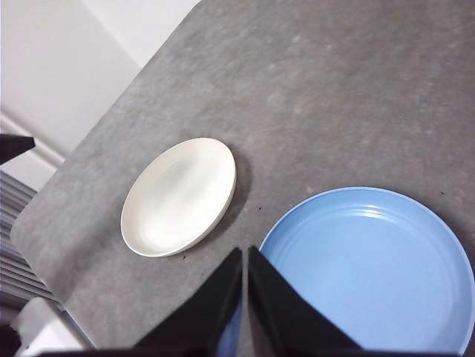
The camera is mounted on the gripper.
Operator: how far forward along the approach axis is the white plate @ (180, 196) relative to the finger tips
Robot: Approximately 0.366m.
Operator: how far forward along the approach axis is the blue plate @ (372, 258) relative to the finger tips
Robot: Approximately 0.174m.
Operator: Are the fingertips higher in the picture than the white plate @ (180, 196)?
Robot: No.
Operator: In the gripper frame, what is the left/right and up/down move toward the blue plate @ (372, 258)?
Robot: Shift 0.126m to the right and 0.121m down.
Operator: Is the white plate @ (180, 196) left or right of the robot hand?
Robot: I'm going with left.
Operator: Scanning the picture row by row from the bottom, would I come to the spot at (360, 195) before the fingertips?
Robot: No.
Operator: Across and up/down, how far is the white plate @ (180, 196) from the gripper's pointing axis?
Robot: Go 0.097m to the left and 0.142m down.
